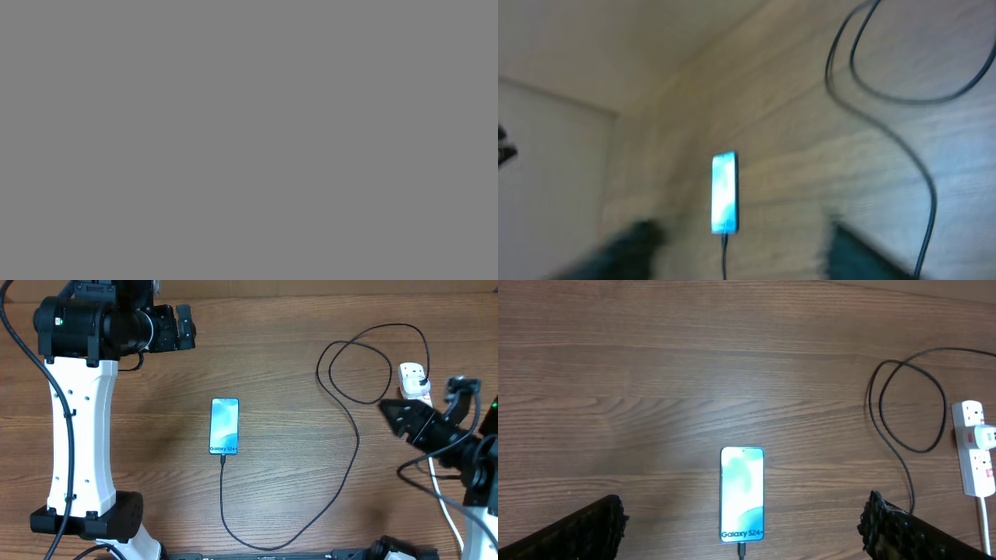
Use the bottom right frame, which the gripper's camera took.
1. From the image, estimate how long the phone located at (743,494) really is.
6.2 inches.
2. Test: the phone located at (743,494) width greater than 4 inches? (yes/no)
No.
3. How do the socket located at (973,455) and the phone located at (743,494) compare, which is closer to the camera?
The phone.
